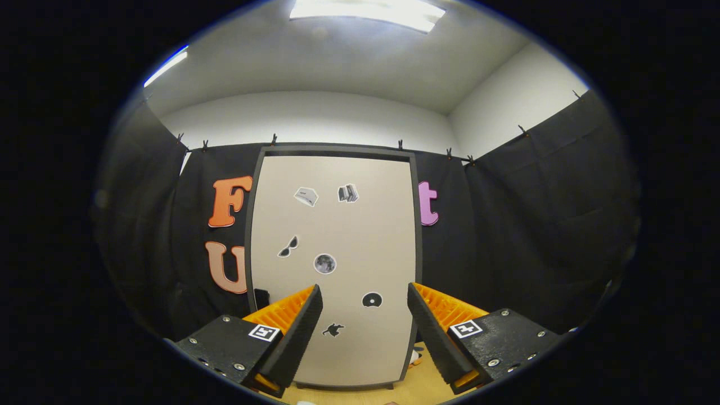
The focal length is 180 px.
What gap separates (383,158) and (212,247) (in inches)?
35.74

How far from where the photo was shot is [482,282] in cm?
87.2

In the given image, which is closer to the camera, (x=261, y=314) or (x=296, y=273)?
(x=261, y=314)

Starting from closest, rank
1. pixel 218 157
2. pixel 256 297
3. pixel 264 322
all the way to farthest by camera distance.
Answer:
pixel 264 322 → pixel 256 297 → pixel 218 157

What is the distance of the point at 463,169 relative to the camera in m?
1.16

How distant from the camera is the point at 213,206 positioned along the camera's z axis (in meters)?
0.72

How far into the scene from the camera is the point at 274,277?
33.6cm

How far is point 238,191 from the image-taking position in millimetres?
769

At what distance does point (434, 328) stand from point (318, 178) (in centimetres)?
38.5

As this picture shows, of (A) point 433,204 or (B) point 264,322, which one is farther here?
(A) point 433,204

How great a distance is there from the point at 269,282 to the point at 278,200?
0.21 meters

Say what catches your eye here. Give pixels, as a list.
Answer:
- light wooden floor (360, 394)
- black cloth booth wall (534, 236)
- bright rectangular light panel (368, 11)
- white room wall (315, 121)

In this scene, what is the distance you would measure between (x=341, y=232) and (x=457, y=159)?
1163 millimetres

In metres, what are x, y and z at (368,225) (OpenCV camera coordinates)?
(0.005, 0.037, 0.388)

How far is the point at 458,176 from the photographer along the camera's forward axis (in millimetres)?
1119

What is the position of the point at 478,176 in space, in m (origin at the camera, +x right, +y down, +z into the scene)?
(0.748, -0.255, 1.044)

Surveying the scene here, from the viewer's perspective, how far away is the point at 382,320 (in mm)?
338

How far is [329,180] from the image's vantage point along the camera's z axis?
400mm
